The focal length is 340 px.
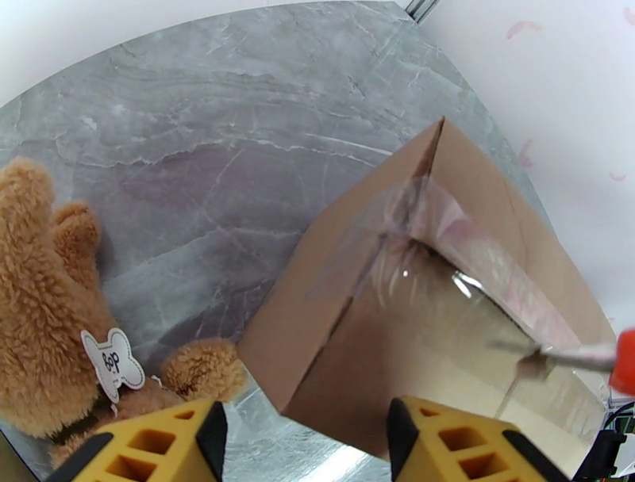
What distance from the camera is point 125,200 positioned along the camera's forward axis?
23.5 cm

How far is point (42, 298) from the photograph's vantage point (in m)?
0.11

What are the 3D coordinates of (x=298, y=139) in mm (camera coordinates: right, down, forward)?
(-11, -101, 305)

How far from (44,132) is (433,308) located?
335mm

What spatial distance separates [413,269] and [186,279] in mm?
184

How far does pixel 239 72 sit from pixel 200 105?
6.1 cm

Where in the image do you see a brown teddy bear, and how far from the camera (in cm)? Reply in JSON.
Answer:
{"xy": [40, 333], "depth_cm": 10.6}

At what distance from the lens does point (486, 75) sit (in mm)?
483

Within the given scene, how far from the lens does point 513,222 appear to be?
135 millimetres

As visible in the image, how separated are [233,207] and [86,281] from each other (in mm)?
133

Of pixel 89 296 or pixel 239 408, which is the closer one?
pixel 89 296

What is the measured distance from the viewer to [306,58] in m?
0.34

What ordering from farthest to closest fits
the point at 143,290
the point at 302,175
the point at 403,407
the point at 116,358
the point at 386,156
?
the point at 386,156
the point at 302,175
the point at 143,290
the point at 116,358
the point at 403,407

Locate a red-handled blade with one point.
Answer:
[625,361]

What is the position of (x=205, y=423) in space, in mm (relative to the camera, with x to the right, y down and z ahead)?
(-27, 45, 73)

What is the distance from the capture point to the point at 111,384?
122 millimetres

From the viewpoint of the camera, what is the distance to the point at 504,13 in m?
0.38

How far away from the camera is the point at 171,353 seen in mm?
220

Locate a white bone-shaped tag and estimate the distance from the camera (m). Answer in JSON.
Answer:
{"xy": [111, 361], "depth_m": 0.137}

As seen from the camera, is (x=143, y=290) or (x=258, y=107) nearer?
(x=143, y=290)
